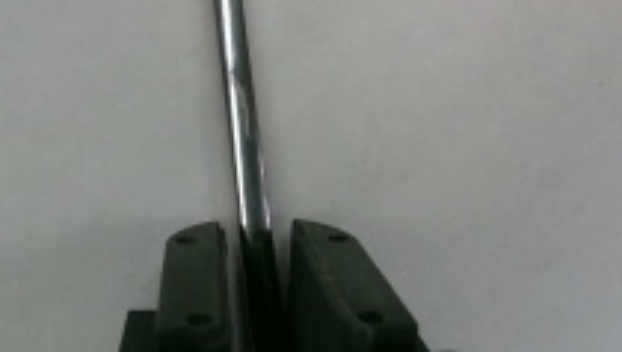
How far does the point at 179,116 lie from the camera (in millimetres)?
106

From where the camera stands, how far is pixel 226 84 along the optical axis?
0.352ft

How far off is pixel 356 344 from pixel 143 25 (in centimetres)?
6.3

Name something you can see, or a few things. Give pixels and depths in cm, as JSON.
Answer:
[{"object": "metal chopstick", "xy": [238, 99], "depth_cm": 10.8}]

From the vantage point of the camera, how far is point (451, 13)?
0.115 metres

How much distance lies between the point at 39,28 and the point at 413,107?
6.3 cm

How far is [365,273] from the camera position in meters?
0.082

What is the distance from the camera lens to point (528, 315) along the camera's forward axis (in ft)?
0.395

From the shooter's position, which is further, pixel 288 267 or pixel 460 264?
pixel 460 264

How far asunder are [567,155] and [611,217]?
0.014 metres

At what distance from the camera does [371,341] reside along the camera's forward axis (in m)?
0.071

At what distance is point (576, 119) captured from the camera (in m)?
0.121

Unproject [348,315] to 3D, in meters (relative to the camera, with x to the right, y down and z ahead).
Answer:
(0.004, 0.016, 0.073)

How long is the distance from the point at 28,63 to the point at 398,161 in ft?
0.210

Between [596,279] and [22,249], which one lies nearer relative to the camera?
[22,249]

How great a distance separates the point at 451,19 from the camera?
11.5 centimetres

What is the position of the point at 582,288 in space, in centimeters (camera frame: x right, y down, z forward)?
(4.8, 2.0, 12.2)
